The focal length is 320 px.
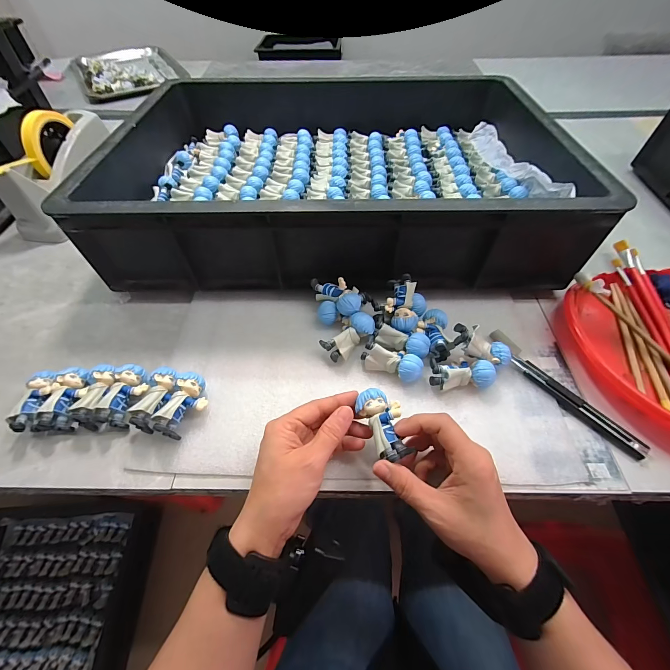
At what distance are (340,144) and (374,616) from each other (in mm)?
699

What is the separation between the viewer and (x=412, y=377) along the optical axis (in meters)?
0.320

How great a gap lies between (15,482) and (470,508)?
38.7cm

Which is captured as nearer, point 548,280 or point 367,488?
point 367,488

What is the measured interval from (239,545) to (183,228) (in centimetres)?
29.5

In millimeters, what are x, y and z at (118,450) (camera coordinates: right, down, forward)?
(-205, 109, 299)

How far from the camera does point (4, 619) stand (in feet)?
2.415

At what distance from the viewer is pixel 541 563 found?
0.224m

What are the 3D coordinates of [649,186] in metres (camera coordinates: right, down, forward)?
(0.528, -0.250, 0.532)

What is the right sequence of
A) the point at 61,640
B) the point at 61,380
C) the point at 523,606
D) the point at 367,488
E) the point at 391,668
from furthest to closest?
the point at 61,640
the point at 391,668
the point at 61,380
the point at 367,488
the point at 523,606

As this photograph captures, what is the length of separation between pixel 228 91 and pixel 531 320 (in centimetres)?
61.3

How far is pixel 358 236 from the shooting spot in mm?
350

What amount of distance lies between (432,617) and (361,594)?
9.8 cm

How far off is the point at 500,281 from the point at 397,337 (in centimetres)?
15.9

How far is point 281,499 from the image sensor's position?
0.219 meters

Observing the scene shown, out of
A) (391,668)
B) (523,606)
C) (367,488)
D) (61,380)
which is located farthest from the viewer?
(391,668)

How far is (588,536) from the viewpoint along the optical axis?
24.92 inches

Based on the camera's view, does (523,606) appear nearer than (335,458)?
Yes

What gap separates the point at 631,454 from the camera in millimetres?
289

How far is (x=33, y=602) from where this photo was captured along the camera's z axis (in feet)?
2.467

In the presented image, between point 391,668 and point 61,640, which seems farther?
point 61,640

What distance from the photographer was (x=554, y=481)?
0.909 ft

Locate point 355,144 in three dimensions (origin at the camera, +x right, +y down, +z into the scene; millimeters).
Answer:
(36, -335, 558)
